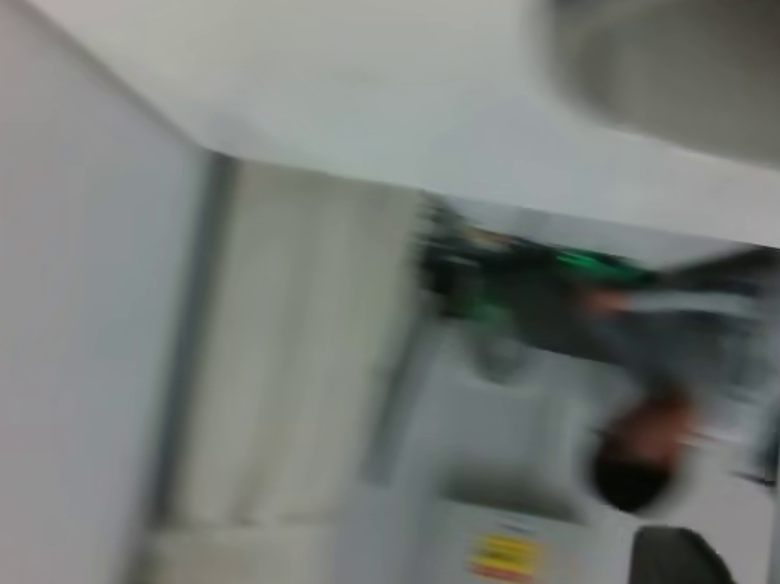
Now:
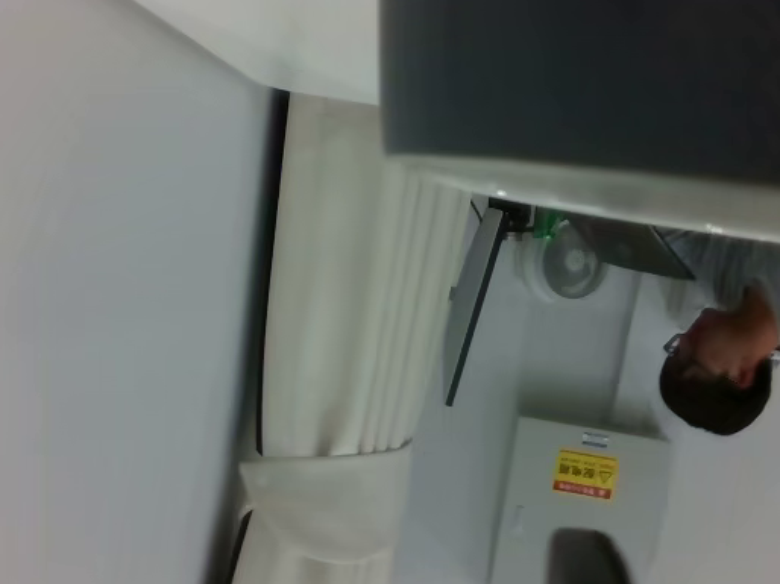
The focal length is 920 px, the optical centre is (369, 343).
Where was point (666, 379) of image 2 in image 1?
[585, 463]
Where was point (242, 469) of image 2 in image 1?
[151, 536]
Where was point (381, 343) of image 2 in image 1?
[302, 408]
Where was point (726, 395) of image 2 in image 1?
[645, 478]
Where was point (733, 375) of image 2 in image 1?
[648, 461]
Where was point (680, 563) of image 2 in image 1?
out of view
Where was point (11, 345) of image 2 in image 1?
out of view
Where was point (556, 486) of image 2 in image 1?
[475, 570]
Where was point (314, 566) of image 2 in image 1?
out of view
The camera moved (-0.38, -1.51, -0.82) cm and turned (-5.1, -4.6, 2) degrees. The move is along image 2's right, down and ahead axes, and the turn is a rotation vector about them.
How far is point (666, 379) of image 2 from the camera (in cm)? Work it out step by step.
Match in image 1: (585, 463)
Lens distortion: small
Without the rotation = (585, 463) rotated by (5.1, 4.6, -2) degrees = (665, 373)
Shift in y = 373 - 379 = -6 px, too small to triangulate
Depth: about 243.8 cm
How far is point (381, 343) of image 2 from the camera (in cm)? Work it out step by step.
Match in image 1: (302, 408)
Lens distortion: small
Without the rotation = (302, 408) rotated by (5.1, 4.6, -2) degrees = (377, 327)
Shift in y = 327 - 343 = -16 px
Pixels from centre = 327 - 343 = -16 px
Depth = (focal length * move down - pixels from centre * move ahead) / shift = (920 * (-1.51) - (-16) * (-0.82)) / (-16) = (-1389.2 - 13.12) / (-16) = -1402.32 / (-16) = 87.6 cm
